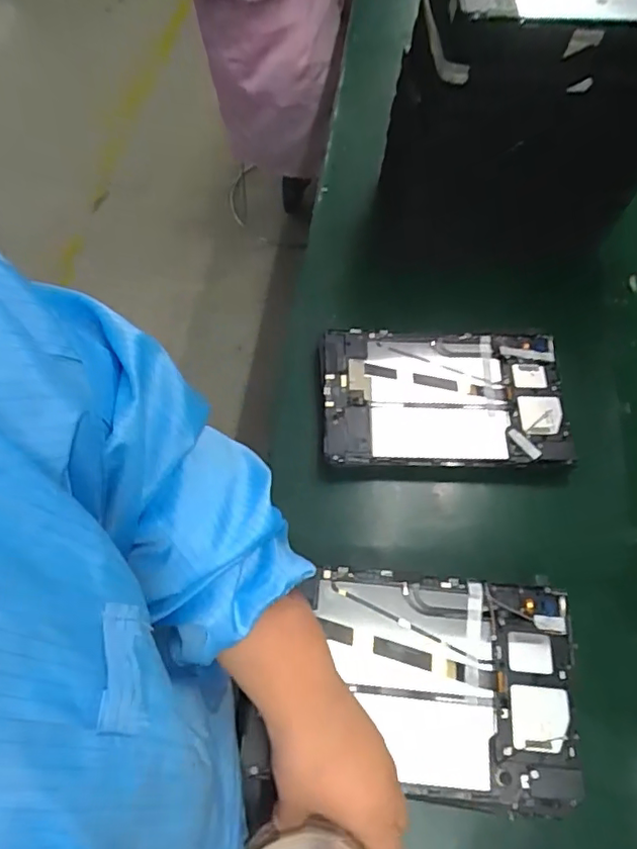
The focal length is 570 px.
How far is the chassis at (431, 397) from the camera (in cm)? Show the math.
Edges: (320, 397), (562, 400)
Physical size: about 23.7 cm
Size in pixels = sqrt((562 - 320)^2 + (400 - 397)^2) = 242 px
Distance = focal length * physical size / size in pixels = 570 * 23.7 / 242 = 55.8 cm
